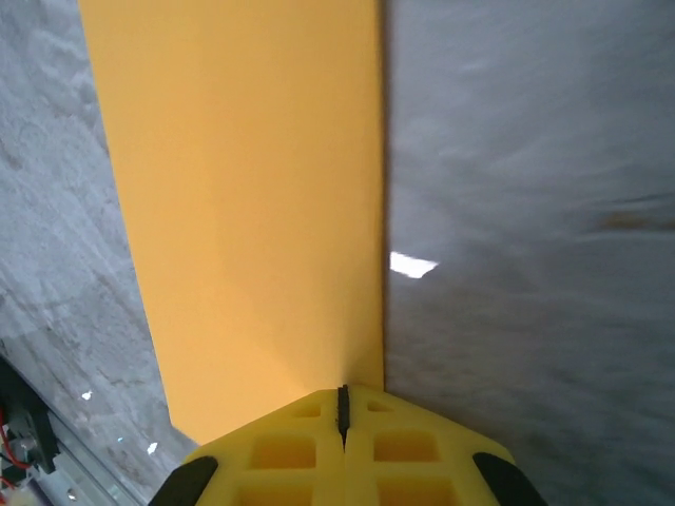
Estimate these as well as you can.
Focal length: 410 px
**Question:** Not the pixel distance, the real one: how far is the surface at column 385, row 310 from the surface at column 282, row 63, in centimetres? Roughly is fine.
**Answer:** about 5 cm

**Question:** How far away does the surface at column 45, row 288 sit from the point where this was shot, in centimetres? Roughly is fine.
**Answer:** about 20 cm

**Question:** Camera-wise, the surface at column 634, row 315 or the surface at column 229, row 290, which is closer?
**Answer:** the surface at column 634, row 315

**Question:** Compare the surface at column 117, row 406 with the surface at column 282, row 63: which one is closer to the camera?
**Answer:** the surface at column 282, row 63

**Question:** which one is more distant the surface at column 385, row 310 or the surface at column 113, row 454
**Answer:** the surface at column 113, row 454

**Question:** How far are the surface at column 113, row 454 and the surface at column 229, row 290 from each other, in centimetres? Roughly is fine.
**Answer:** about 18 cm

